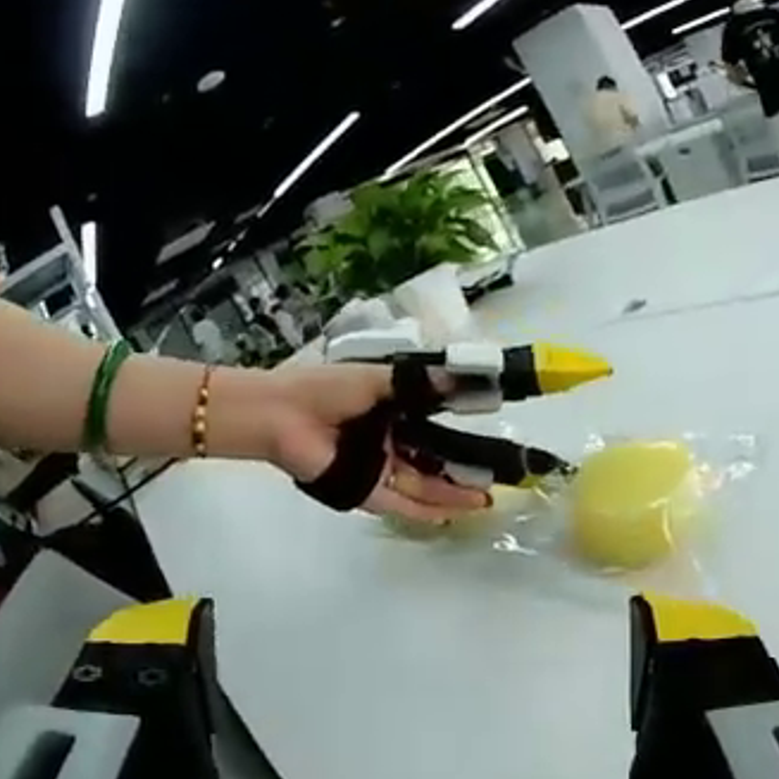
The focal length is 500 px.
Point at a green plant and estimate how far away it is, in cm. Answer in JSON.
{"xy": [413, 225], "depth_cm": 88.7}
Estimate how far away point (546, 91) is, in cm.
489.1
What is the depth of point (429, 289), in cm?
92.3
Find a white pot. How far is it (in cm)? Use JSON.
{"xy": [429, 296], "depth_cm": 92.7}
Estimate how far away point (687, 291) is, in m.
0.550
